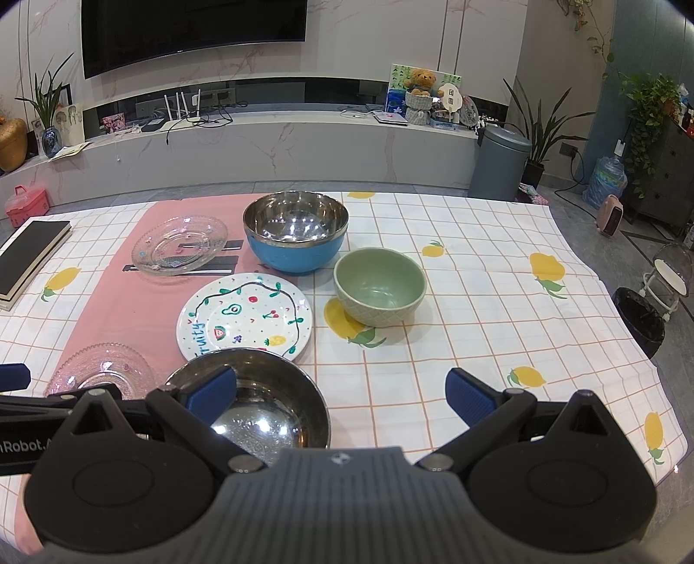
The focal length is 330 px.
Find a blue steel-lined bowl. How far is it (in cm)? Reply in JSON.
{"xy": [295, 231], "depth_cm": 41.4}
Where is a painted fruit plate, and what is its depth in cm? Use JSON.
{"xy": [263, 312], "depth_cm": 35.5}
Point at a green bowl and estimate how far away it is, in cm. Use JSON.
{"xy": [379, 284], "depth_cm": 38.0}
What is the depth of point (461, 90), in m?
1.47
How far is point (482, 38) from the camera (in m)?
1.24
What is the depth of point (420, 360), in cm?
33.0
